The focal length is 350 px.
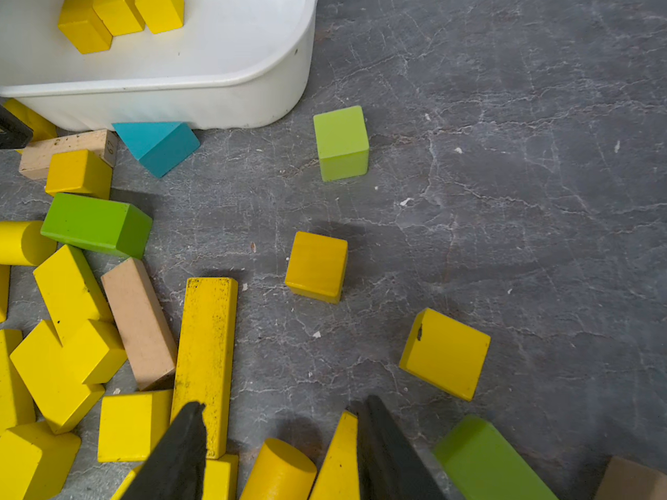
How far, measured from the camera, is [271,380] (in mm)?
209

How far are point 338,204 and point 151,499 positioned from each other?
0.627 feet

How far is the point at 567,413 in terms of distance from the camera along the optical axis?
0.203 metres

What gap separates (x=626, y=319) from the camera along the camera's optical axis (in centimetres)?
21.4

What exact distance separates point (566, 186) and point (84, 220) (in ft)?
0.984

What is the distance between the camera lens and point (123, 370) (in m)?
0.211

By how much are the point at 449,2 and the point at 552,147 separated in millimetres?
128

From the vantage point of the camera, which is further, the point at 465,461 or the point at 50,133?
the point at 50,133

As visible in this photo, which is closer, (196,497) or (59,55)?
(196,497)

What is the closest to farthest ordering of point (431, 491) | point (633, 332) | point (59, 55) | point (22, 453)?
point (431, 491)
point (22, 453)
point (633, 332)
point (59, 55)

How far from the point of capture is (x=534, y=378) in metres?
0.208

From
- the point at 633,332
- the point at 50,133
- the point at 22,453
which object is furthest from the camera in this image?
the point at 50,133

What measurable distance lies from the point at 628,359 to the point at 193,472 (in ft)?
0.723

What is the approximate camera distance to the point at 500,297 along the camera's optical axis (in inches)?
8.61

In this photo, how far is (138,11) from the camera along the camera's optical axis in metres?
0.273

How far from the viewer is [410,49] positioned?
0.869ft

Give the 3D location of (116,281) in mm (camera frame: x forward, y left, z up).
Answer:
(211, 141, -19)

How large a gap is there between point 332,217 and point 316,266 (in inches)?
1.89

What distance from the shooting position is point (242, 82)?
0.636ft

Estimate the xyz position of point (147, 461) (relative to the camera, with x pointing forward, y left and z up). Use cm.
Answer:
(7.0, 3.8, -4.0)

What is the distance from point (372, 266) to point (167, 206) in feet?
0.490

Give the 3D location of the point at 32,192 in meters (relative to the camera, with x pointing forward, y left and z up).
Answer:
(0.248, 0.243, 0.043)
